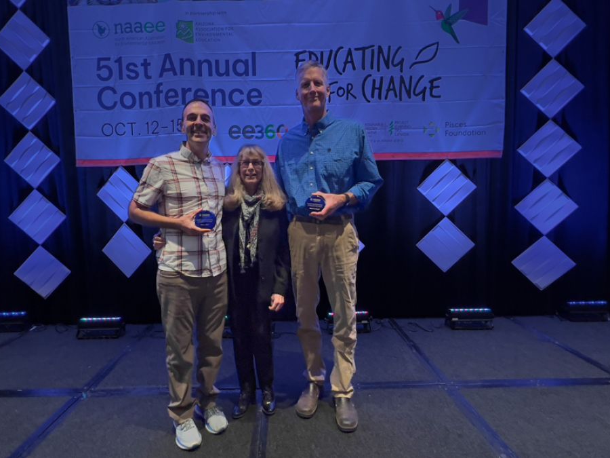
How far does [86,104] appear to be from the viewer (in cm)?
296

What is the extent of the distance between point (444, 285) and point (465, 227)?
19.3 inches

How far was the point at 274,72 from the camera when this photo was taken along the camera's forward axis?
9.90 feet

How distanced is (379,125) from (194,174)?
182cm

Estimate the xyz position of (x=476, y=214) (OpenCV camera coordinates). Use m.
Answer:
(1.35, -0.12, 3.33)

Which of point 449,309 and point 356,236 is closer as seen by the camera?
point 356,236

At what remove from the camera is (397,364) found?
2527 millimetres

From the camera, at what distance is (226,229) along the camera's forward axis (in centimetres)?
179

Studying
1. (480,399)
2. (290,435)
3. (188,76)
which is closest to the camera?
(290,435)

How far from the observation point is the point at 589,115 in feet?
10.8

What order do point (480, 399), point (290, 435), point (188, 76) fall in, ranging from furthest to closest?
point (188, 76) → point (480, 399) → point (290, 435)

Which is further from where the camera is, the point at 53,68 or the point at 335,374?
the point at 53,68

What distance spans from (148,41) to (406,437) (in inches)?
117

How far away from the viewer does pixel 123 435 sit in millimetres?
1783

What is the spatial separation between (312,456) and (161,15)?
2952 mm

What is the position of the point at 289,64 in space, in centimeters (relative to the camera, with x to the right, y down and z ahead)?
(-12, -120, 302)

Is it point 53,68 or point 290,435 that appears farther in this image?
point 53,68

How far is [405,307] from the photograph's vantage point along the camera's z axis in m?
3.35

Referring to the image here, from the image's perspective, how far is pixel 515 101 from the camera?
10.6 ft

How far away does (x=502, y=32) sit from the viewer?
3116mm

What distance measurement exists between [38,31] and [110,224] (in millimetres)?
1536

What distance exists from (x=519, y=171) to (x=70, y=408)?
134 inches

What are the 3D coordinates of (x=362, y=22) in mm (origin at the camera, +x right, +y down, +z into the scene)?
(417, -1498, 3022)
